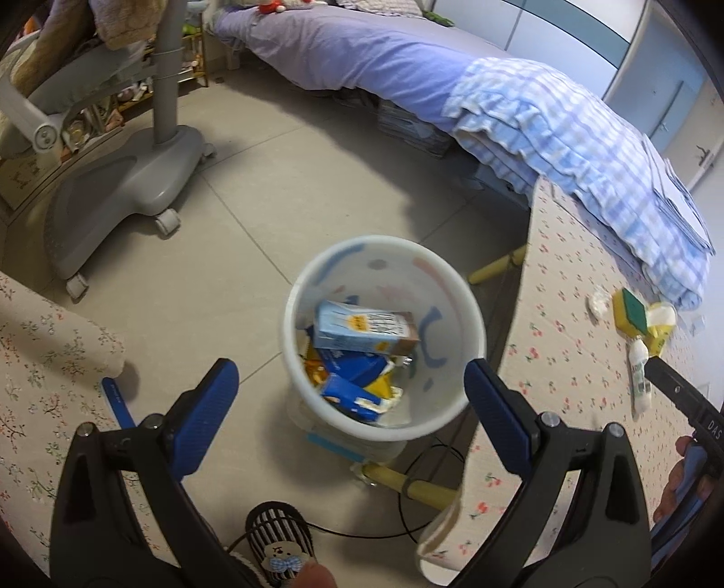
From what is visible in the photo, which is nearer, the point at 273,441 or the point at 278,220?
the point at 273,441

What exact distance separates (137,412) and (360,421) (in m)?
0.471

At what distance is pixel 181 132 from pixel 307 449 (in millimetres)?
851

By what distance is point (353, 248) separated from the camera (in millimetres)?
258

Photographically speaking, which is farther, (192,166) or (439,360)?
(192,166)

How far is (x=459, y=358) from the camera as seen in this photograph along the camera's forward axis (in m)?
0.260

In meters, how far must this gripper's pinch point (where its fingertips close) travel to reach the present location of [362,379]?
0.200

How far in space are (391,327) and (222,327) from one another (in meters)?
0.355

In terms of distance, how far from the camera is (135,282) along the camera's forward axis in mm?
507

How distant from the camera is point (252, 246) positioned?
0.598 metres

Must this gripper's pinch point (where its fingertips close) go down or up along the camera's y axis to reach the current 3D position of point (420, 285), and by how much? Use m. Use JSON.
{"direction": "up", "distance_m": 0.034}

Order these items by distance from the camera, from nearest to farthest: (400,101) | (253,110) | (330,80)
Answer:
1. (400,101)
2. (330,80)
3. (253,110)

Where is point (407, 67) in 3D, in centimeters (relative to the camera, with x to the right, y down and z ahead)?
(13.9, -53.8, 52.5)

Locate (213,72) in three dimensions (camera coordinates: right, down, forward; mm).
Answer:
(-765, -1182, 1066)

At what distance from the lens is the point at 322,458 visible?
418 millimetres

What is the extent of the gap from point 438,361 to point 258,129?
922 mm

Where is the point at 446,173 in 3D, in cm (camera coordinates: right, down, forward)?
(31.8, -36.8, 83.5)

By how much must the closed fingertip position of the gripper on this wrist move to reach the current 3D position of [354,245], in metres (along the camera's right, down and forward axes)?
(0.003, -0.071, 0.124)

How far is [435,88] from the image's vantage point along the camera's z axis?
511 mm

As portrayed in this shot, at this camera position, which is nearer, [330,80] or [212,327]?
[212,327]

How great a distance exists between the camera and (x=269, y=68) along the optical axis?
1.138 m

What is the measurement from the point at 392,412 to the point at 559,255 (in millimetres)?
310

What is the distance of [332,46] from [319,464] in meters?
1.053

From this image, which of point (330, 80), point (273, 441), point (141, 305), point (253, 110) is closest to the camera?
point (273, 441)

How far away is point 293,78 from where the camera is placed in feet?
2.648

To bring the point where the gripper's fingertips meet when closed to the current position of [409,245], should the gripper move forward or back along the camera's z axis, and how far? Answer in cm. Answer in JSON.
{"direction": "forward", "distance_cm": 14.0}

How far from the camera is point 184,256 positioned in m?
0.560
